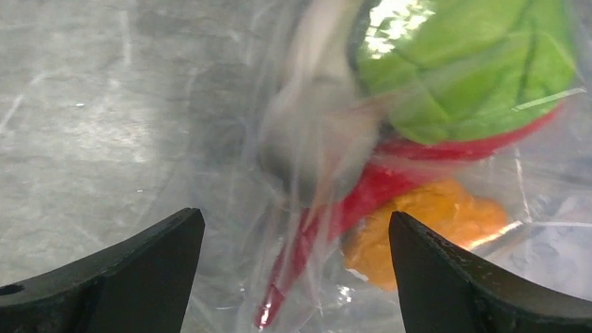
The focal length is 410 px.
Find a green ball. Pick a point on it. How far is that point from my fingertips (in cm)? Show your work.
Where the fingertips would meet: at (294, 216), depth ≈ 14.9 cm
Green ball: at (465, 51), depth ≈ 15.0 cm
Forward = object depth - fingertip depth = 15.0 - 14.9 = 0.1 cm
Right of the fingertips ≈ 6.4 cm
Down from the fingertips ≈ -6.1 cm
Total distance = √(forward² + right² + down²) = √(0.1² + 6.4² + (-6.1)²) = 8.8 cm
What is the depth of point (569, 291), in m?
0.269
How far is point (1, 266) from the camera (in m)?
0.186
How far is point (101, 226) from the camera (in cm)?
18.6
